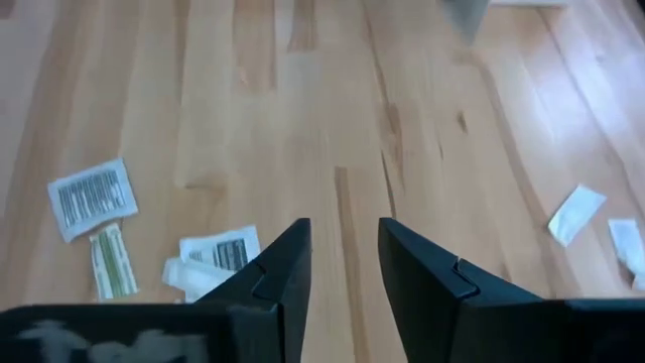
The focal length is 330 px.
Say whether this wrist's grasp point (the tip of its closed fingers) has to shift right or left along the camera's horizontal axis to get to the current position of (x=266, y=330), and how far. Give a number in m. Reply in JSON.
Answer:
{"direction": "left", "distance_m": 0.019}

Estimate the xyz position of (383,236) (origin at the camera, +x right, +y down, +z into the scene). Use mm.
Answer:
(18, 17, 98)

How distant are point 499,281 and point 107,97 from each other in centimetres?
32.6

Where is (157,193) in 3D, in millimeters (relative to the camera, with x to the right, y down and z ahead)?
(-128, 10, 256)

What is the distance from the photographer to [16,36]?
0.986 ft

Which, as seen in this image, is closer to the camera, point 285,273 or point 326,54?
point 285,273

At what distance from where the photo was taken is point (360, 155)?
0.936 ft

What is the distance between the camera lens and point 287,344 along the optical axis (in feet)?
0.22

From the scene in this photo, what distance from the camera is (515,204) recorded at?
0.920ft

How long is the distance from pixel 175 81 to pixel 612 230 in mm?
404

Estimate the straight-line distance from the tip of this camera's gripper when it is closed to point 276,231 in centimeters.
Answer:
15.2

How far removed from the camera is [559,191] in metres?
0.29

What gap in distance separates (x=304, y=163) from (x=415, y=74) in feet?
0.49

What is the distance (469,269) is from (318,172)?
0.21 meters

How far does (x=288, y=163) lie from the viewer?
0.28 m

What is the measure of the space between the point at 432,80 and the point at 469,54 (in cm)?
5.8

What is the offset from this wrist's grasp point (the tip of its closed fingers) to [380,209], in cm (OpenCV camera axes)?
(3.7, 0.5, 15.9)

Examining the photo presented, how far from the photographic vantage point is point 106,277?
226 millimetres

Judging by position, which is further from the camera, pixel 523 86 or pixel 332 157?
pixel 523 86

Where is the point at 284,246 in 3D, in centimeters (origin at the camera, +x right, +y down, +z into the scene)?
(-0.9, 1.7, 8.3)

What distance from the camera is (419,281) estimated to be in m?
0.07

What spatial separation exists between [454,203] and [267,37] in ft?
0.78

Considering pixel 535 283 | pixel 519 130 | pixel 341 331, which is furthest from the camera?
pixel 519 130

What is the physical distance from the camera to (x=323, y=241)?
0.831 feet

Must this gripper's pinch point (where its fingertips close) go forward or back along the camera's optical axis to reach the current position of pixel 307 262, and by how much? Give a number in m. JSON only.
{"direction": "back", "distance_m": 0.021}

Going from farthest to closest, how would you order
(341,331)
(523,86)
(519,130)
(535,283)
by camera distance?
1. (523,86)
2. (519,130)
3. (535,283)
4. (341,331)

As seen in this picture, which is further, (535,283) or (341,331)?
(535,283)
